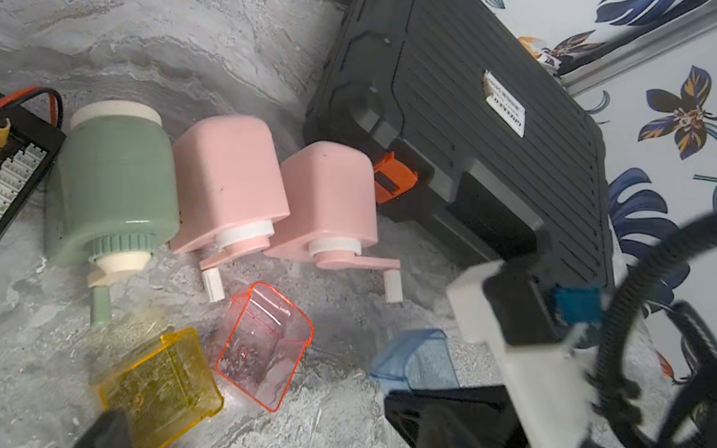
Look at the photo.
If I'm looking through this camera, how far away is the orange latch @ x=394, y=175, in centimeters?
Answer: about 39.1 centimeters
If I'm looking through this camera, how far away is the point at x=284, y=233, in centimeters?
Answer: about 32.9 centimeters
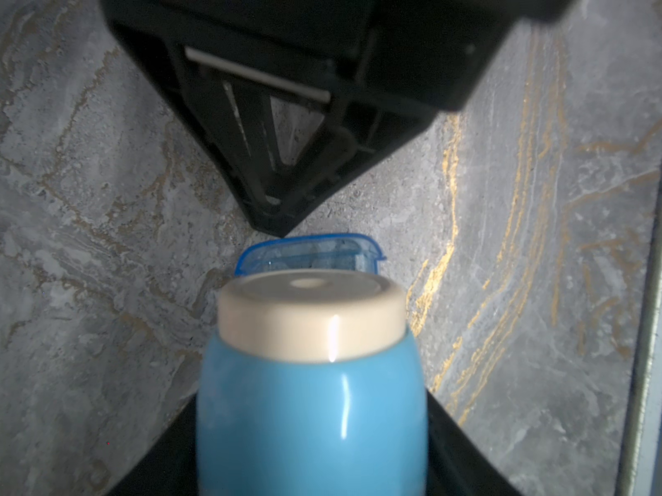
If I'm looking through this camera, how far away is the point at x=521, y=469, in centimeters?
Answer: about 14.2 centimeters
If I'm looking through this camera, how far away is the point at x=632, y=103, in centimeters?
Answer: about 13.0 centimeters
